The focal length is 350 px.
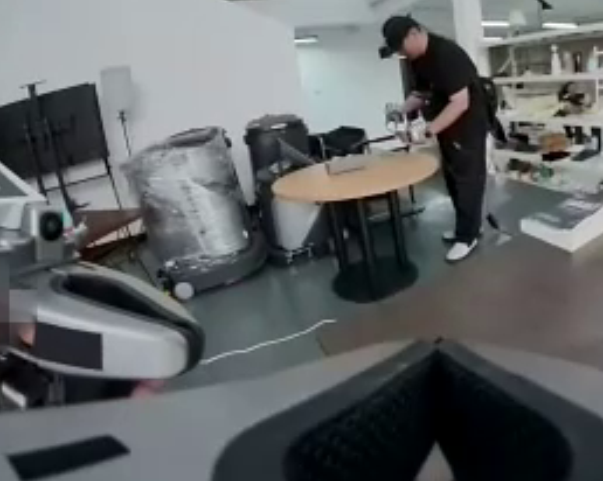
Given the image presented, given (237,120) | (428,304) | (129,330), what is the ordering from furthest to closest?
(237,120) > (428,304) > (129,330)

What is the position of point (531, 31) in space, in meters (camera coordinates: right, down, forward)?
(2.409, -2.316, 2.870)

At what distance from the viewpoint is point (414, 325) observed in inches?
26.23

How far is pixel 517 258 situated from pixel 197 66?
366.0cm

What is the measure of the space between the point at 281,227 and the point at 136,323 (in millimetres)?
2581

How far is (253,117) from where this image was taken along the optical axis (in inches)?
150.45

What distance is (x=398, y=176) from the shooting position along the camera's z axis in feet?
6.013

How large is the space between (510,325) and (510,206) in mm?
2866

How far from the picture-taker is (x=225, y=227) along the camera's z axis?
265.7 centimetres

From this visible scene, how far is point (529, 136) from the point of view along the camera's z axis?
3205mm

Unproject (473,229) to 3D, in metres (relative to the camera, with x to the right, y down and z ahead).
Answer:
(1.109, -0.044, 2.143)

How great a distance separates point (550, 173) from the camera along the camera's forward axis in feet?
10.184

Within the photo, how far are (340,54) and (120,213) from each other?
4.542m

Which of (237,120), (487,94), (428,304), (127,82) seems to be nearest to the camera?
(428,304)

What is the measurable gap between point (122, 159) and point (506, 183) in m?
4.109

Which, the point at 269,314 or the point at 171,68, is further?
the point at 171,68

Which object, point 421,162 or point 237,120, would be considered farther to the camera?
point 237,120

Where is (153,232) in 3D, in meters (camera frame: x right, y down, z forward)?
(-1.031, -0.037, 2.579)

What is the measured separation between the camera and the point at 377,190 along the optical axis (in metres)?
1.672

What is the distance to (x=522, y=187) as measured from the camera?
3286mm

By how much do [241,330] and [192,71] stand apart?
266.0cm

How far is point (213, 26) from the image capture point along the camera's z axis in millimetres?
3397

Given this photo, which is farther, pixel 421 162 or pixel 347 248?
pixel 347 248
